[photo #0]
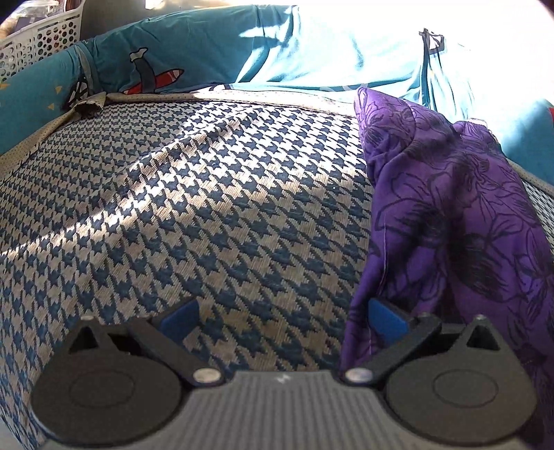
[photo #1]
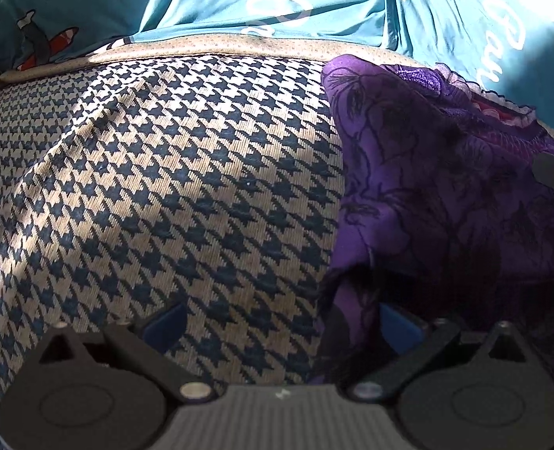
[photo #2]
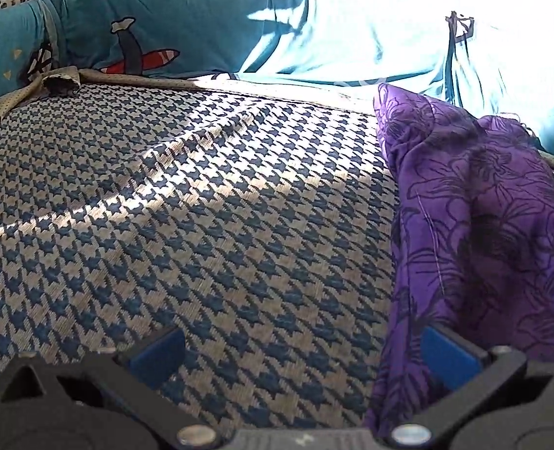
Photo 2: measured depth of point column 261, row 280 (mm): 251
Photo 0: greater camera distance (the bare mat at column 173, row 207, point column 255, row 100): point column 255, row 100
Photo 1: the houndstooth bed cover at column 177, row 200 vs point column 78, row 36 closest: houndstooth bed cover at column 177, row 200
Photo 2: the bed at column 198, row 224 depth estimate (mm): 291
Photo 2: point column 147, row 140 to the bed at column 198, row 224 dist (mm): 159
